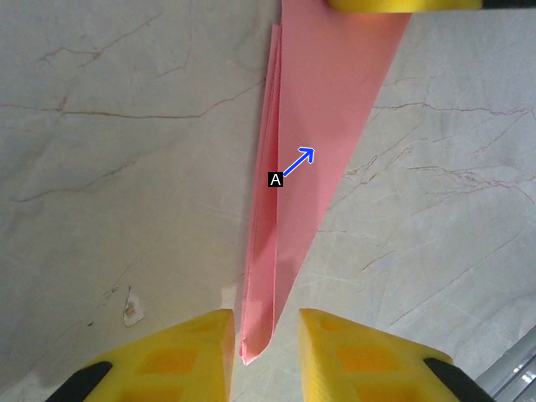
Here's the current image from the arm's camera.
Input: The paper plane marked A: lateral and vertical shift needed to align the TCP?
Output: Jog 14 millimetres to the right and 42 millimetres up.
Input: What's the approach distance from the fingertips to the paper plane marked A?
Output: Something like 30 millimetres.
